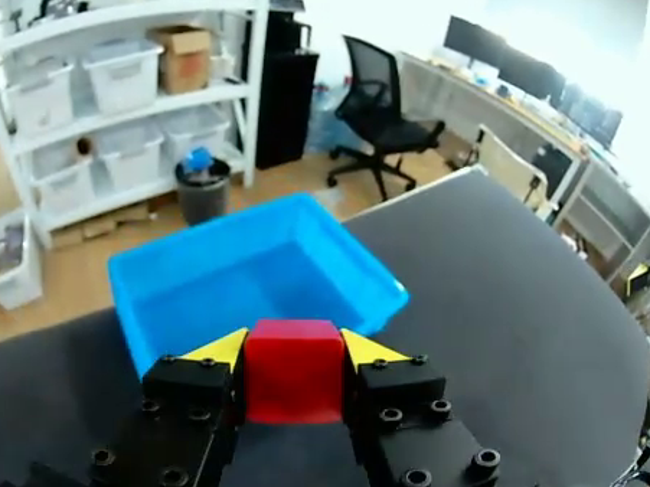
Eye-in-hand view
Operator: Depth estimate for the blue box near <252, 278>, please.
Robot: ~33.1 centimeters
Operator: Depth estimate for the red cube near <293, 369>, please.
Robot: ~9.7 centimeters
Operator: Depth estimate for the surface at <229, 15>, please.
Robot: ~121.2 centimeters
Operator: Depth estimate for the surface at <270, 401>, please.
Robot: ~9.6 centimeters
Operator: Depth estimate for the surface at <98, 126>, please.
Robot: ~83.2 centimeters
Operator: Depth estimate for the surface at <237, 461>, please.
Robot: ~19.9 centimeters
